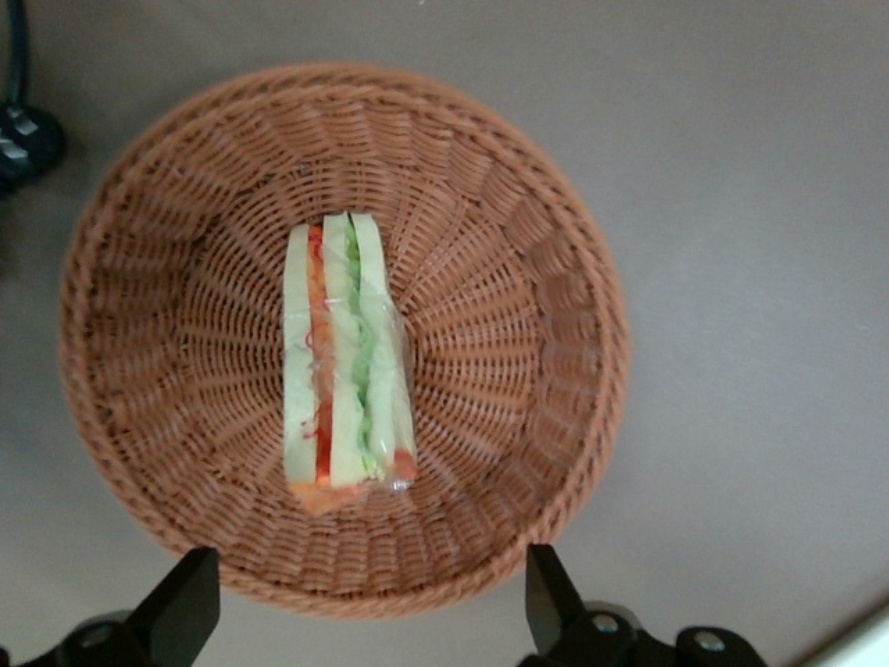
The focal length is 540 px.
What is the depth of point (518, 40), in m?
0.290
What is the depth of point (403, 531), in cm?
32.2
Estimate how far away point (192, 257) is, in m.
0.305
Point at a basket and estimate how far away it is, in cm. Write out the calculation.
Position in the image: (556, 417)
Edge pixels: (152, 533), (536, 149)
Size in the image = sqrt((536 - 152)**2 + (533 - 149)**2) = 543 px
Real size ~ 28.2 cm
Distance = focal length * real size / size in the image = 540 * 28.2 / 543 = 28.0 cm
